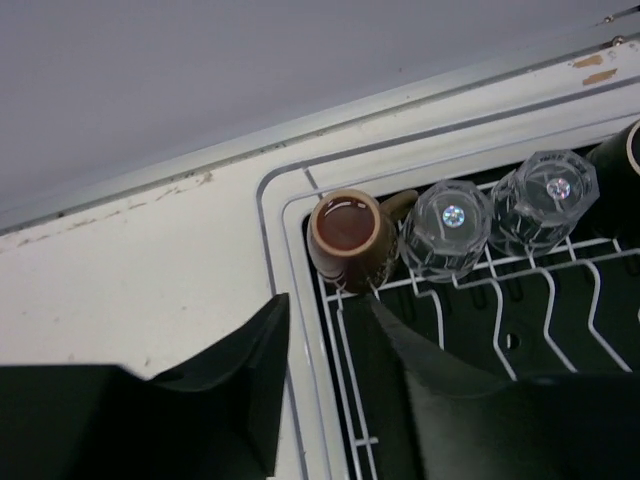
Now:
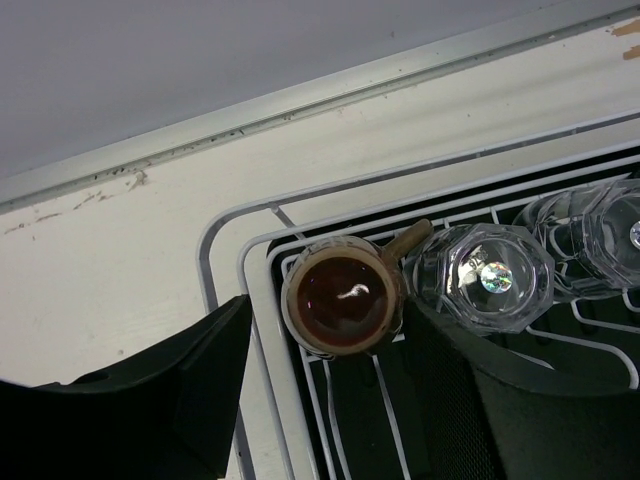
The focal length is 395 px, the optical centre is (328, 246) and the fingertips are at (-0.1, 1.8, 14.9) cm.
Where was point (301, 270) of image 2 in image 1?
[320, 204]
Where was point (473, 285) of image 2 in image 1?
[437, 222]
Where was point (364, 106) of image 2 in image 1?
[378, 123]
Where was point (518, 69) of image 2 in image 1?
[500, 94]
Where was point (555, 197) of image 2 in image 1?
[507, 174]
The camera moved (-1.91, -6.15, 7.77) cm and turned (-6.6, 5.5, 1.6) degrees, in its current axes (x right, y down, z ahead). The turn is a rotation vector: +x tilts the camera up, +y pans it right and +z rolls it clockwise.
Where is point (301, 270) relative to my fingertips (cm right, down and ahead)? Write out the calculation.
In image 1: (320, 204)
Lens distortion: small
Corrected for the turn = (320, 204) rotated by (6.6, -5.5, -1.6) degrees = (279, 158)
Disparity in y = 158 - 270 = -112 px
Pixels from centre = 158 - 246 = -88 px
Depth = (focal length · move down - pixels from centre · move ahead) / disparity = (395 · (-6.15) - (-88) · 7.77) / (-112) = (-2429.25 - (-683.76)) / (-112) = -1745.49 / (-112) = 15.6 cm
Right of the camera = (x - centre x) · depth / focal length = (301 - 328) · 15.6 / 395 = -1.1 cm
Down from the camera = (y - centre y) · depth / focal length = (270 - 246) · 15.6 / 395 = 0.9 cm
From the fingertips = (right, down, depth) - fingertips = (-1.1, 0.9, 15.6) - (-0.1, 1.8, 14.9) = (-1.0, -0.9, 0.7) cm
Is that point where the fingertips would close? maybe
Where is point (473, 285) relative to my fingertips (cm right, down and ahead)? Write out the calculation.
In image 1: (437, 222)
Lens distortion: small
Corrected for the turn = (437, 222) rotated by (6.6, -5.5, -1.6) degrees = (397, 174)
Disparity in y = 174 - 285 = -111 px
Pixels from centre = 174 - 246 = -72 px
Depth = (focal length · move down - pixels from centre · move ahead) / disparity = (395 · (-6.15) - (-72) · 7.77) / (-111) = (-2429.25 - (-559.44)) / (-111) = -1869.81 / (-111) = 16.8 cm
Right of the camera = (x - centre x) · depth / focal length = (473 - 328) · 16.8 / 395 = 6.2 cm
Down from the camera = (y - centre y) · depth / focal length = (285 - 246) · 16.8 / 395 = 1.7 cm
From the fingertips = (right, down, depth) - fingertips = (6.2, 1.7, 16.8) - (-0.1, 1.8, 14.9) = (6.3, -0.1, 1.9) cm
Is that point where the fingertips would close? no
